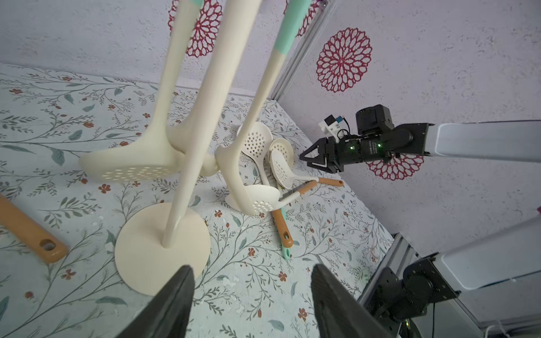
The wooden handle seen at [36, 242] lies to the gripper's left.
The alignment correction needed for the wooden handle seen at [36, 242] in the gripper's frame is 26.2 cm to the left and 8.8 cm down.
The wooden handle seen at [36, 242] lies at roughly 22.4 cm from the camera.
